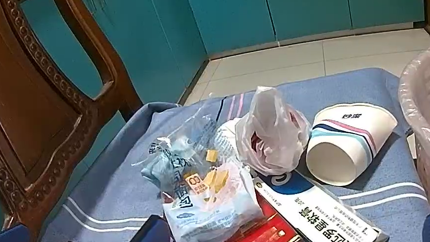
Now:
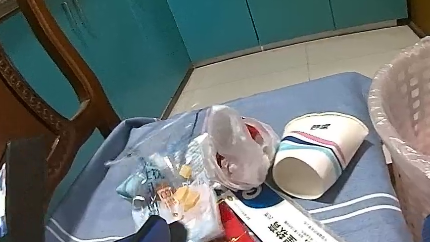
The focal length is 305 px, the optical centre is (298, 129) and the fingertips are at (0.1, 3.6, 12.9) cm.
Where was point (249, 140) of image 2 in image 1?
[290, 123]
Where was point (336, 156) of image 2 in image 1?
[368, 144]
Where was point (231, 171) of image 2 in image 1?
[266, 154]
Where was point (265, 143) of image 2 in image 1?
[300, 129]
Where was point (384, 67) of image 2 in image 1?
[412, 63]
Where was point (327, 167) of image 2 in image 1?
[360, 154]
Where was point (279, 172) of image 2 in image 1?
[312, 158]
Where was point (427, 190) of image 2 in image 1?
out of view
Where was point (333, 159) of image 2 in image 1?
[366, 147]
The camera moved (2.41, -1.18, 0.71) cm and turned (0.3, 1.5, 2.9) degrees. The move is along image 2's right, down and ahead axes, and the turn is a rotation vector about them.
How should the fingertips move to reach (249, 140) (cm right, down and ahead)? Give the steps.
Same point in image 1: (290, 123)
Lens distortion: small
With the camera's turn undone = (290, 123) rotated by (-0.3, -1.5, -2.9) degrees = (282, 125)
Parallax in x = 282 − 249 = 33 px
Pixels from centre = 282 − 298 = -16 px
Depth = (focal length × move right − pixels from centre × move ahead) / parallax = (305 × 2.41 − (-16) × 0.71) / 33 = (735.05 − (-11.36)) / 33 = 746.41 / 33 = 22.6 cm
Right of the camera = (x − centre x) × depth / focal length = (249 − 298) × 22.6 / 305 = -3.6 cm
Down from the camera = (y − centre y) × depth / focal length = (140 − 129) × 22.6 / 305 = 0.8 cm
From the fingertips = (right, down, depth) − fingertips = (-3.6, 0.8, 22.6) − (0.1, 3.6, 12.9) = (-3.7, -2.8, 9.7) cm
Would closing now pinch that exact spot? no
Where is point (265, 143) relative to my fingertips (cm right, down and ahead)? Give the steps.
Same point in image 1: (300, 129)
Lens distortion: small
With the camera's turn undone = (300, 129) rotated by (-0.3, -1.5, -2.9) degrees = (292, 131)
Parallax in x = 292 − 265 = 27 px
Pixels from centre = 292 − 298 = -6 px
Depth = (focal length × move right − pixels from centre × move ahead) / parallax = (305 × 2.41 − (-6) × 0.71) / 27 = (735.05 − (-4.26)) / 27 = 739.31 / 27 = 27.4 cm
Right of the camera = (x − centre x) × depth / focal length = (265 − 298) × 27.4 / 305 = -3.0 cm
Down from the camera = (y − centre y) × depth / focal length = (143 − 129) × 27.4 / 305 = 1.3 cm
From the fingertips = (right, down, depth) − fingertips = (-3.0, 1.3, 27.4) − (0.1, 3.6, 12.9) = (-3.1, -2.3, 14.5) cm
Would closing now pinch that exact spot? no
